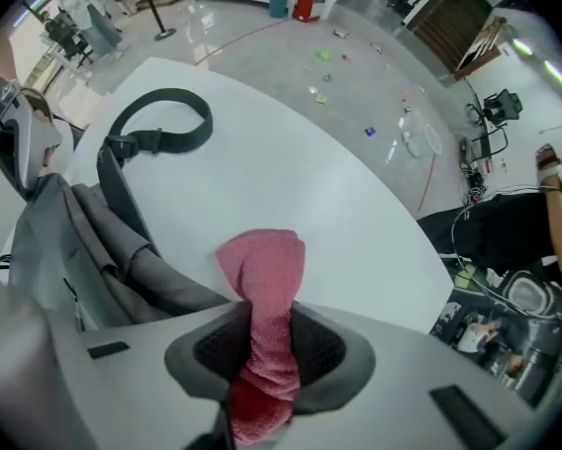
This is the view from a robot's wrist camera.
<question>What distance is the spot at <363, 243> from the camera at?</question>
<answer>Approximately 7.0 in.</answer>
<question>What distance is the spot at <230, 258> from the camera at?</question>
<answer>Approximately 3.9 in.</answer>
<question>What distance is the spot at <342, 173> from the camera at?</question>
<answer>Approximately 6.8 in.</answer>
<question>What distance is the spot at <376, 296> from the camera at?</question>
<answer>Approximately 7.2 in.</answer>
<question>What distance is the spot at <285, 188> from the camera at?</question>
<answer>Approximately 6.4 in.</answer>
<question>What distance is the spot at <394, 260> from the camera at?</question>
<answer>Approximately 7.4 in.</answer>
